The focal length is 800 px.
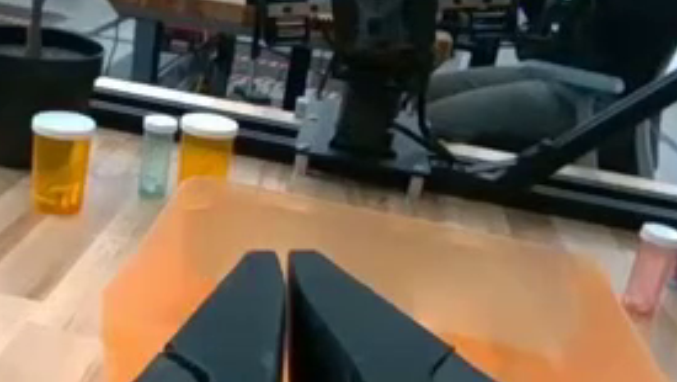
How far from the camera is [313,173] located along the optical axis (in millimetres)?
773

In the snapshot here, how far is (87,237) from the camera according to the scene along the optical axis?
0.56 metres

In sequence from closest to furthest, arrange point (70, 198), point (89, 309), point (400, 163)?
point (89, 309), point (70, 198), point (400, 163)

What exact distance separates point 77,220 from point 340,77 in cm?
30.9

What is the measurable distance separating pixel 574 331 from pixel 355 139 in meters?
0.32

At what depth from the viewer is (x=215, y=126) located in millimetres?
630

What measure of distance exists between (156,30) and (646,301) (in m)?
1.50

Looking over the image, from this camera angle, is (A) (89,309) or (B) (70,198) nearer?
(A) (89,309)

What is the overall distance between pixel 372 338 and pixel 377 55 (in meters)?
0.68

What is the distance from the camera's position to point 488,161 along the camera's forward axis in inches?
32.24

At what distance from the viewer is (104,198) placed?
0.62 meters

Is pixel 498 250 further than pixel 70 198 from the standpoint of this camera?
No

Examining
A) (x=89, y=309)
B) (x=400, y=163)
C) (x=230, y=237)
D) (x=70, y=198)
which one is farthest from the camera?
(x=400, y=163)

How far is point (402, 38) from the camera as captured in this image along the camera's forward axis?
0.73m

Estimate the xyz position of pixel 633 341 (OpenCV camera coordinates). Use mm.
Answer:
(152, 78, 447)

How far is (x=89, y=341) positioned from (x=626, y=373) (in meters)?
0.29

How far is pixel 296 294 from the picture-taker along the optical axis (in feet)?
0.30

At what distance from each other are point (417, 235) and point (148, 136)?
25.4 centimetres

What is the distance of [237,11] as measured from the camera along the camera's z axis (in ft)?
5.89

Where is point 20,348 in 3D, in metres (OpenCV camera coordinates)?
(-0.173, 0.086, 0.417)

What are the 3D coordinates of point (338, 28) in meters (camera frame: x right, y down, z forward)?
(-0.002, -0.152, 0.746)

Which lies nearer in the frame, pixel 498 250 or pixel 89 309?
pixel 89 309

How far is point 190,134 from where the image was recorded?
623 mm
